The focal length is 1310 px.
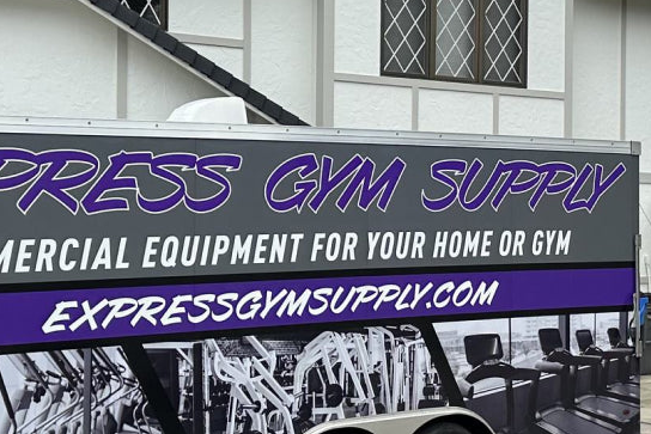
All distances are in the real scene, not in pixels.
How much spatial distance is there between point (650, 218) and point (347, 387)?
469 inches

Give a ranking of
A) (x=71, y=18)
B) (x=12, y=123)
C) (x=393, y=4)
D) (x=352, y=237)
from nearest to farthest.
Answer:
(x=12, y=123) → (x=352, y=237) → (x=71, y=18) → (x=393, y=4)

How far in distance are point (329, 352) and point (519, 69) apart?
9.51m

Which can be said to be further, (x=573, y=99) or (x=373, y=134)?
(x=573, y=99)

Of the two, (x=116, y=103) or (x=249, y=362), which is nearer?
(x=249, y=362)

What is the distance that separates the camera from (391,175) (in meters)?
9.15

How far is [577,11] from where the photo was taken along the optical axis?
18843 millimetres

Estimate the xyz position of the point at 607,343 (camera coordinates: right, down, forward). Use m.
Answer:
(2.22, 1.00, 10.42)

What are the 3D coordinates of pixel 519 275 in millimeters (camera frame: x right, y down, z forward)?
(1439, 438, 9796)

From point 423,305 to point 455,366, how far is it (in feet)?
1.80

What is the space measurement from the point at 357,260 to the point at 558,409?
2276mm

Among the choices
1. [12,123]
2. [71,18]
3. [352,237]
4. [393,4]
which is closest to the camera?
[12,123]

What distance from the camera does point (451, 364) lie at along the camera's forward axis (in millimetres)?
9406

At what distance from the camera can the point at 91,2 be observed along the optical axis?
12.2m

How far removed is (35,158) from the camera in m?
7.53

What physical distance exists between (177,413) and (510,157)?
3.34 m

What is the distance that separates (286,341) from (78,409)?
5.10 ft

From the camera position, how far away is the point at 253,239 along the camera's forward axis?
8450 millimetres

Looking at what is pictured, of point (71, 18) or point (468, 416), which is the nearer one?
point (468, 416)

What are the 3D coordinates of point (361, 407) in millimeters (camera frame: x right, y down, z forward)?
(249, 1301, 8915)

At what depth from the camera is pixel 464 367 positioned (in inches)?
374

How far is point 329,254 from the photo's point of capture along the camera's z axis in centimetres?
881

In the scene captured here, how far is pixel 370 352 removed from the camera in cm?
897
